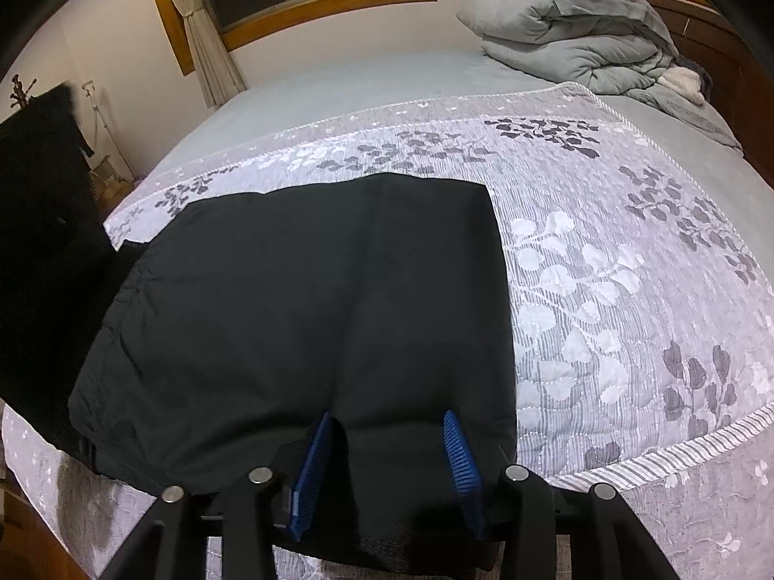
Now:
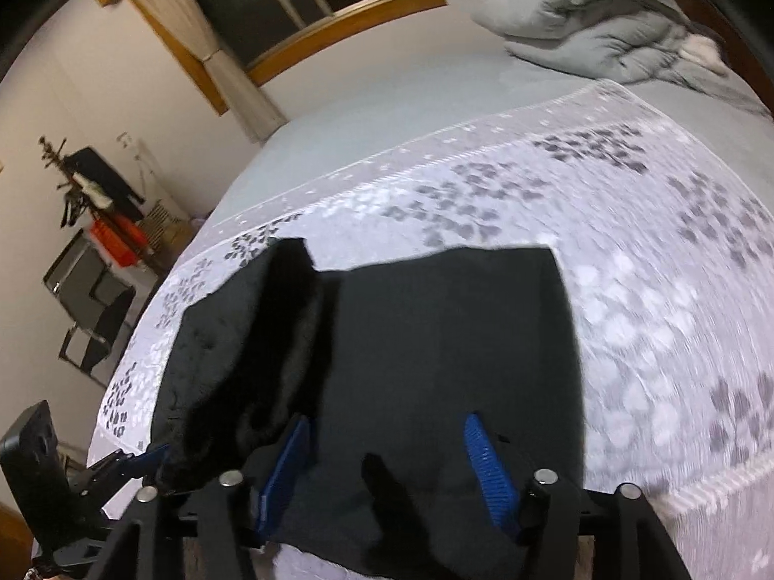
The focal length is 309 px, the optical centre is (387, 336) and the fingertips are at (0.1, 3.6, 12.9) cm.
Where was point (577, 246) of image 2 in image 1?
[515, 203]
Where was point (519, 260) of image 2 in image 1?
[450, 193]
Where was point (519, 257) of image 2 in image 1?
[450, 189]
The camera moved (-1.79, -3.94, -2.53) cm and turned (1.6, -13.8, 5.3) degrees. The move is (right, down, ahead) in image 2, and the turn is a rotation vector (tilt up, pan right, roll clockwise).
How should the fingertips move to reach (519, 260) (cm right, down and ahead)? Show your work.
Match in image 1: (450, 193)
Lens distortion: too large to triangulate
Estimated depth ≈ 19.1 cm
Right of the camera ≈ 9.0 cm
Down from the camera ≈ -5.1 cm
Offset = (right, down, depth) - fingertips = (9.0, -5.1, 19.1) - (0.1, 3.6, 12.9) = (8.9, -8.7, 6.2) cm
Between the fingers? no
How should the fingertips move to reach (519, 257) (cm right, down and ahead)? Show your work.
Match in image 1: (450, 189)
Lens distortion: too large to triangulate
Estimated depth ≈ 19.2 cm
Right of the camera ≈ 9.0 cm
Down from the camera ≈ -5.4 cm
Offset = (right, down, depth) - fingertips = (9.0, -5.4, 19.2) - (0.1, 3.6, 12.9) = (8.9, -9.0, 6.3) cm
Between the fingers? no
